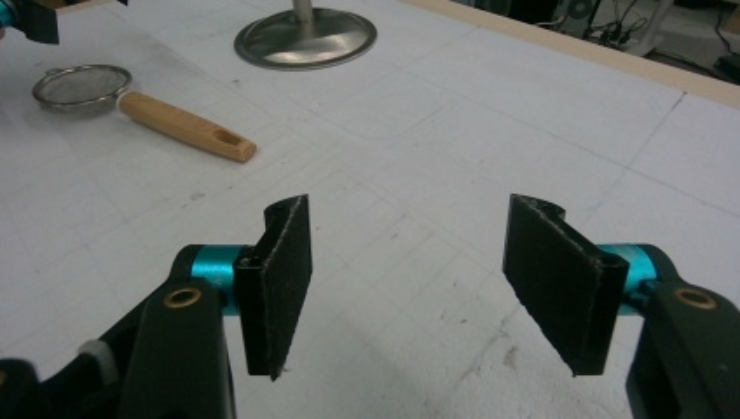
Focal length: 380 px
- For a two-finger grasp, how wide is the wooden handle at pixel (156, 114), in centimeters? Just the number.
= 2.1
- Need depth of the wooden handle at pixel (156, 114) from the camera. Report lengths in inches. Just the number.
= 10.8
